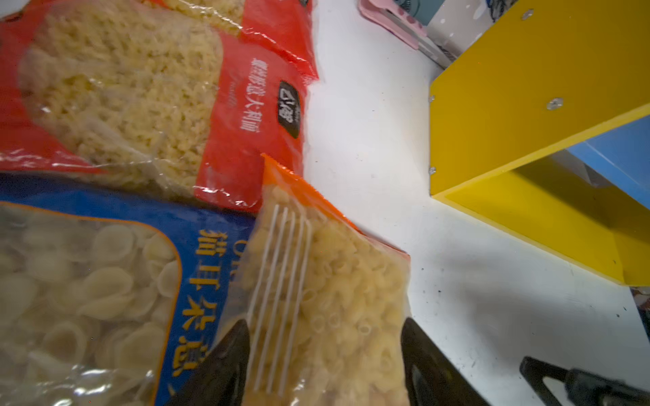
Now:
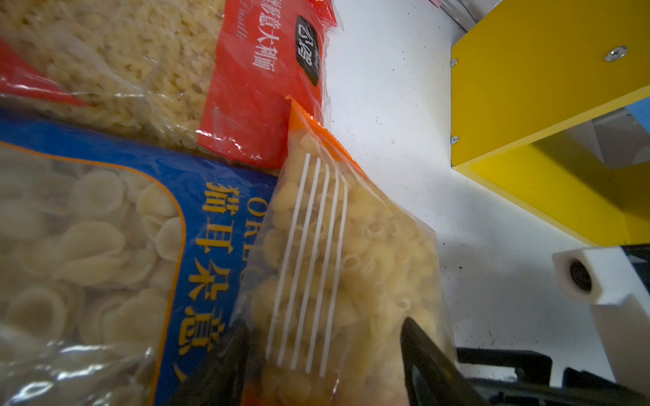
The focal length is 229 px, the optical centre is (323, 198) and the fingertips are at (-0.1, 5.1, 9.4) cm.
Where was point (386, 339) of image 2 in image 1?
[344, 362]
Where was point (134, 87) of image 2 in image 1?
[144, 156]
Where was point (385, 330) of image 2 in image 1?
[342, 353]
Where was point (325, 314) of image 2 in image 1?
[284, 344]
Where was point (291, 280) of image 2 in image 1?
[257, 315]
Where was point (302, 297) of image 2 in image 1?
[266, 330]
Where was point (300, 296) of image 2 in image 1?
[264, 329]
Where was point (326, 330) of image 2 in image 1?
[285, 357]
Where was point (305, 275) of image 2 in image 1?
[269, 310]
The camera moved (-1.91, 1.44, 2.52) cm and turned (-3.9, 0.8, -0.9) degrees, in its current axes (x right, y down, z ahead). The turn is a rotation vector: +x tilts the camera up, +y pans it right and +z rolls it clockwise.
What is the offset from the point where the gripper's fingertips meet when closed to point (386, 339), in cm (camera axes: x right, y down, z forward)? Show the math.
In image 1: (344, 362)
Lens distortion: small
With the camera's turn undone = (344, 362) rotated by (3.9, -0.8, 0.9) degrees = (338, 340)
Shift in x = 338 - 386 = -48 px
Pixels from centre = 338 - 323 = 15 px
Depth = (focal length * move right - pixels from centre * move ahead) / shift = (229 * (-1.91) - 15 * 2.52) / (-48) = (-437.39 - 37.8) / (-48) = -475.19 / (-48) = 9.9 cm
Right of the camera ≈ 2.7 cm
Down from the camera ≈ 5.7 cm
Offset = (right, down, depth) - fingertips = (2.7, 5.7, 9.9) - (-0.1, 5.1, 9.4) = (2.8, 0.6, 0.5) cm
Between the fingers? maybe
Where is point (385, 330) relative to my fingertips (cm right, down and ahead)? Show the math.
In image 1: (342, 353)
Lens distortion: small
With the camera's turn undone = (342, 353) rotated by (3.9, -0.8, 0.9) degrees = (336, 331)
Shift in x = 336 - 385 = -49 px
Pixels from centre = 336 - 323 = 13 px
Depth = (focal length * move right - pixels from centre * move ahead) / shift = (229 * (-1.91) - 13 * 2.52) / (-49) = (-437.39 - 32.76) / (-49) = -470.15 / (-49) = 9.6 cm
Right of the camera ≈ 2.6 cm
Down from the camera ≈ 5.2 cm
Offset = (right, down, depth) - fingertips = (2.6, 5.2, 9.6) - (-0.1, 5.1, 9.4) = (2.7, 0.1, 0.2) cm
Between the fingers? maybe
